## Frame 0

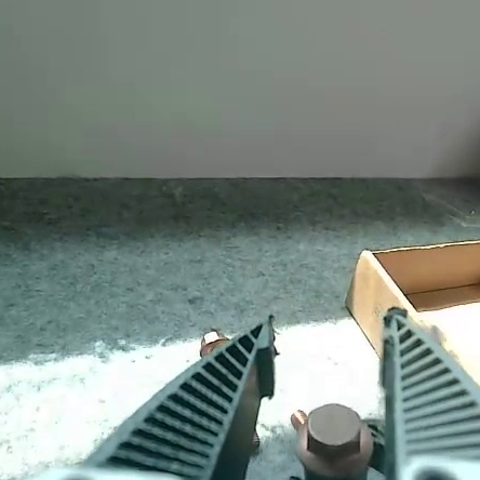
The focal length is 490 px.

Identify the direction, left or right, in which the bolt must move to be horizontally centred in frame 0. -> Left
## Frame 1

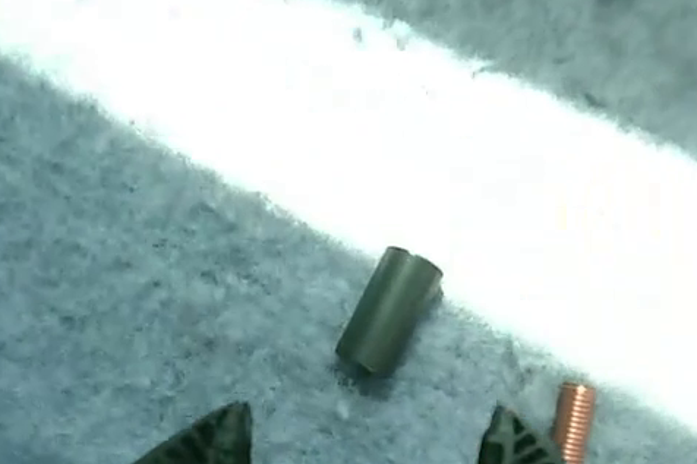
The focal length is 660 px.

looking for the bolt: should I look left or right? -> Right
